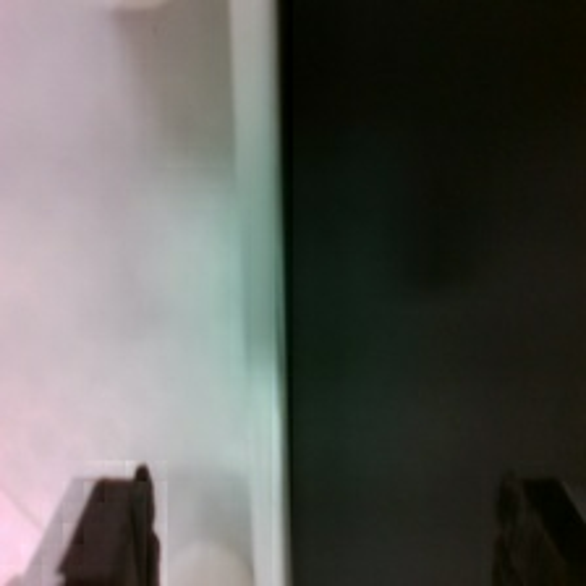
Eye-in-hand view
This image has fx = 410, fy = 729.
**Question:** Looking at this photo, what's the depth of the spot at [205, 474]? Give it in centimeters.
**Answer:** About 12.0 cm

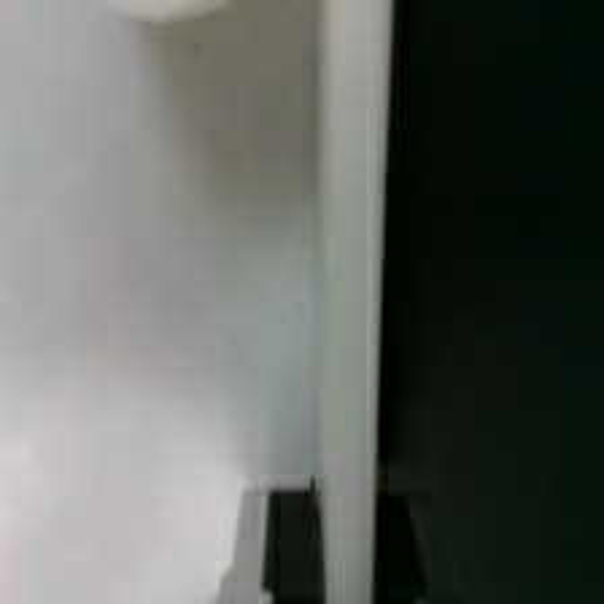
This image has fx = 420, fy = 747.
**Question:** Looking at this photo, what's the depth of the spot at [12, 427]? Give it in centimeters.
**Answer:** About 6.6 cm

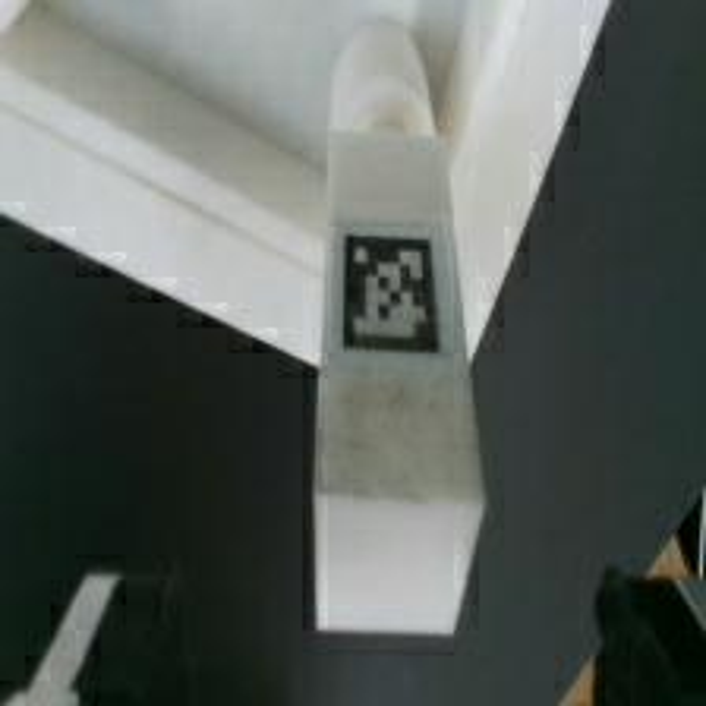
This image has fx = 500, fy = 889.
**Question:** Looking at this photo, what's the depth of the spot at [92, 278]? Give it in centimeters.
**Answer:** About 19.0 cm

